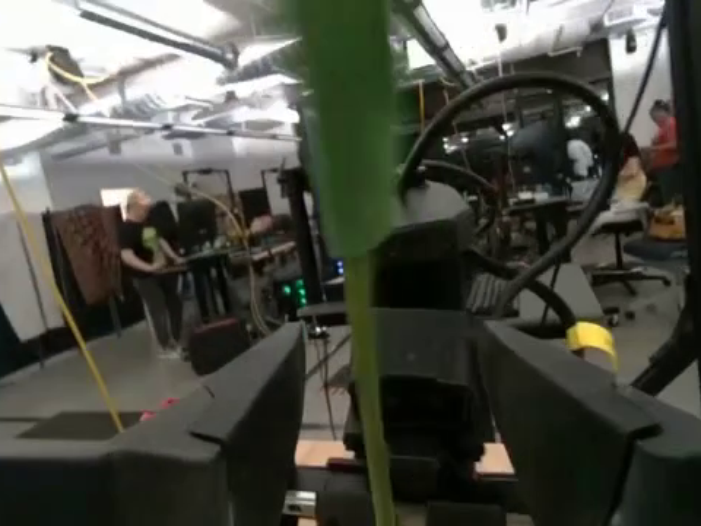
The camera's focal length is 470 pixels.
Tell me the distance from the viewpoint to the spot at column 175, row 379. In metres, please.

Approximately 4.218 metres

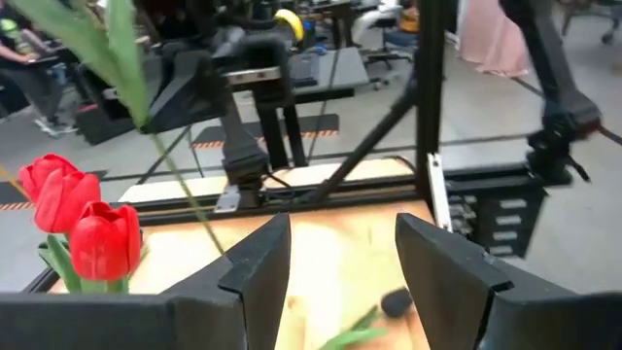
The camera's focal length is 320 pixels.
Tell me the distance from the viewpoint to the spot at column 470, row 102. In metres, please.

Approximately 2.941 metres

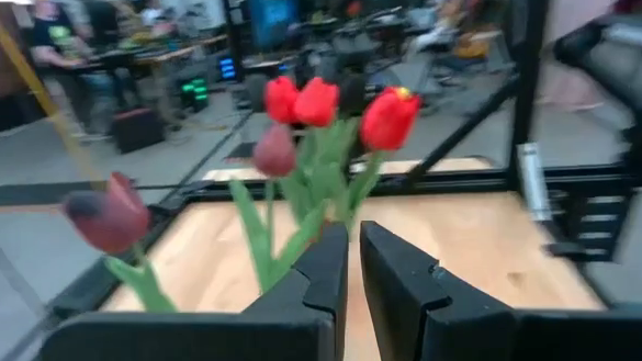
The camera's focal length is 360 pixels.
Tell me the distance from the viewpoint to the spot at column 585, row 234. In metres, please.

Approximately 0.758 metres

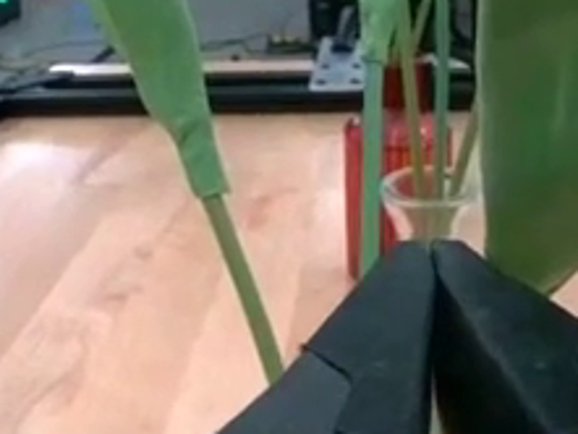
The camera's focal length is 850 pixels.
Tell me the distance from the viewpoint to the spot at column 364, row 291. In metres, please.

Approximately 0.089 metres

